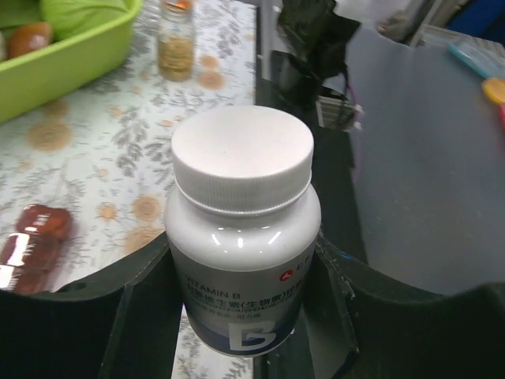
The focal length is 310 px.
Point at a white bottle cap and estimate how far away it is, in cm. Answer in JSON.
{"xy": [242, 158], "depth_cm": 7.6}
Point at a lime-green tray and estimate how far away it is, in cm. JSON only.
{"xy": [35, 78], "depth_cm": 31.1}
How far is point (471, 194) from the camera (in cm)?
43.9
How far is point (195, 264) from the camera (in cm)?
8.7
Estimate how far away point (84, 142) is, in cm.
34.6
